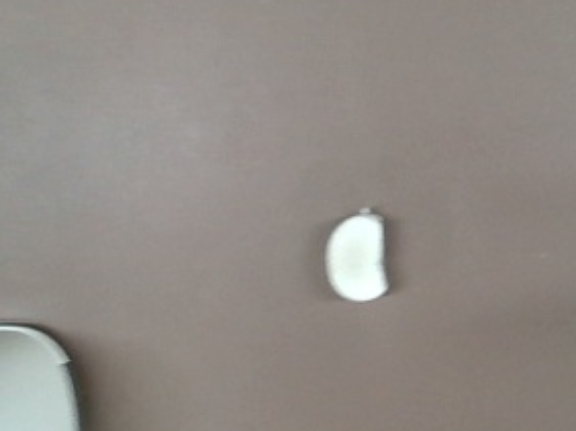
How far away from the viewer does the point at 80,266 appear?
638 mm

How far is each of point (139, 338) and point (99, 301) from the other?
0.143ft

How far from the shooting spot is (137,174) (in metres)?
0.628

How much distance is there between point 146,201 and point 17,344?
14.6 cm

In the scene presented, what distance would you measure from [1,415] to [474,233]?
35.8 centimetres

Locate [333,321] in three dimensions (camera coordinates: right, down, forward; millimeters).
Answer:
(36, 83, 616)

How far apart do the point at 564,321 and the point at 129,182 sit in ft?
1.161

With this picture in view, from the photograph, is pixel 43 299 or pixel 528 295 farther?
pixel 43 299

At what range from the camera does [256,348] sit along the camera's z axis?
625mm

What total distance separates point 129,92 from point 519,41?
0.299m

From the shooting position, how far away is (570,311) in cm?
59.2

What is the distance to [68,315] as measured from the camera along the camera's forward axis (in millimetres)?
642

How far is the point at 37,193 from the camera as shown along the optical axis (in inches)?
25.14

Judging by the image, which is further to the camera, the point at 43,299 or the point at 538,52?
the point at 43,299

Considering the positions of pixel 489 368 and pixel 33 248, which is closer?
pixel 489 368

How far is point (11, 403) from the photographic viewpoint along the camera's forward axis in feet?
1.800

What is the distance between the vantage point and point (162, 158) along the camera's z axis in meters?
0.624

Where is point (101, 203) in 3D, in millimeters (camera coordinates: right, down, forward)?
(-145, -9, 633)

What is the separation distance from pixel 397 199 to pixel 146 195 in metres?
0.195

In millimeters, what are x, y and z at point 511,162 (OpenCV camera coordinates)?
(170, -40, 591)

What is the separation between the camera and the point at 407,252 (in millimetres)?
605
